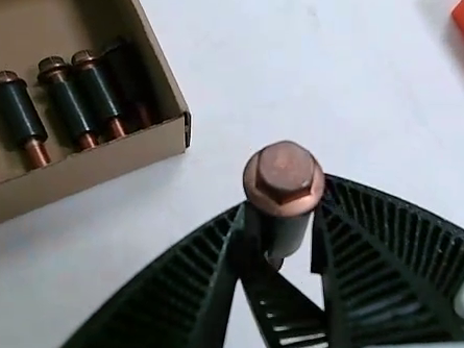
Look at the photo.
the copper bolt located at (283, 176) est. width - 20 millimeters.
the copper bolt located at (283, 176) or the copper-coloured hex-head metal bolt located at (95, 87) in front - The copper bolt.
